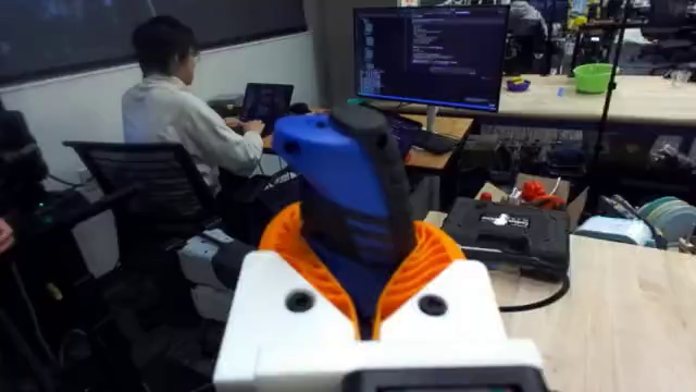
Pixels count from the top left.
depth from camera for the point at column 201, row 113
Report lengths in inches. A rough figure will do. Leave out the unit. 56
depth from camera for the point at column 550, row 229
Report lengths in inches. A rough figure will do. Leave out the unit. 28
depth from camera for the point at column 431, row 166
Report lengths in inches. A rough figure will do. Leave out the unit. 54
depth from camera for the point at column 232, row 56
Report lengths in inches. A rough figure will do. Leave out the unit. 100
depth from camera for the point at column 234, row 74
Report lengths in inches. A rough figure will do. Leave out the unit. 102
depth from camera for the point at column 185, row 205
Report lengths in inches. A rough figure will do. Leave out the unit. 57
